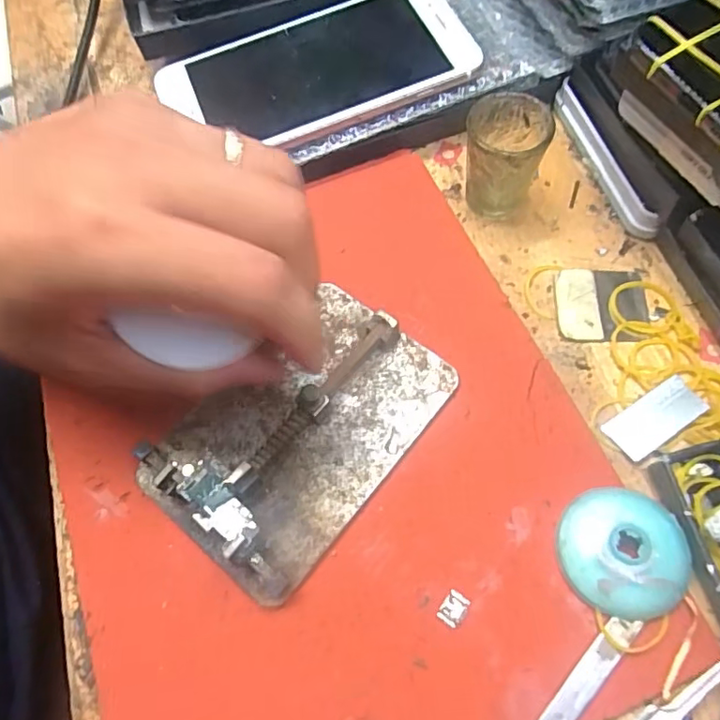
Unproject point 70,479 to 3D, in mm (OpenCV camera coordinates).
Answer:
(-117, 49, 230)

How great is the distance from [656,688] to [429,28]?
0.30 metres

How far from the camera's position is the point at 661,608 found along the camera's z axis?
192 mm

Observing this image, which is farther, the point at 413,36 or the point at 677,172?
the point at 413,36

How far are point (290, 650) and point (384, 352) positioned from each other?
11.8cm

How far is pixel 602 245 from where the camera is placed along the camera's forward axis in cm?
26.3

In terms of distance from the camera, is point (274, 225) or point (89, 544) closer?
point (274, 225)

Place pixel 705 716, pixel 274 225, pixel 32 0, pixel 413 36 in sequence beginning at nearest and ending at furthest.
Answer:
pixel 274 225
pixel 705 716
pixel 413 36
pixel 32 0

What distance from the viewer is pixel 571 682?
7.44 inches

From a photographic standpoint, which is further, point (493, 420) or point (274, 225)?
point (493, 420)

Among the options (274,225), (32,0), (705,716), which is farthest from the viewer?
(32,0)

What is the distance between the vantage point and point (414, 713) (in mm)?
189

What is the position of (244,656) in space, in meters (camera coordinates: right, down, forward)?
(-0.041, 0.105, 0.201)

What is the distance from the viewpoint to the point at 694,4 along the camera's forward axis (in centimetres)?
20.7

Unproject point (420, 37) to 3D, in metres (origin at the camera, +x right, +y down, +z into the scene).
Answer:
(0.030, -0.162, 0.281)

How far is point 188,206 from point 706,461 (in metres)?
0.20

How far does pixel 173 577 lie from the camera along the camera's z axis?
212 millimetres

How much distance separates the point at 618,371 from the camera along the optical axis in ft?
0.78

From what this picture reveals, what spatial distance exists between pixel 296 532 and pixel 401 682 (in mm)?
62

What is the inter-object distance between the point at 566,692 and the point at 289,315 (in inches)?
6.08

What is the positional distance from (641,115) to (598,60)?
0.176 feet

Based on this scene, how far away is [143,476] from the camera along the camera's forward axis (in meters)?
0.23

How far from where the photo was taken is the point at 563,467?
0.716ft
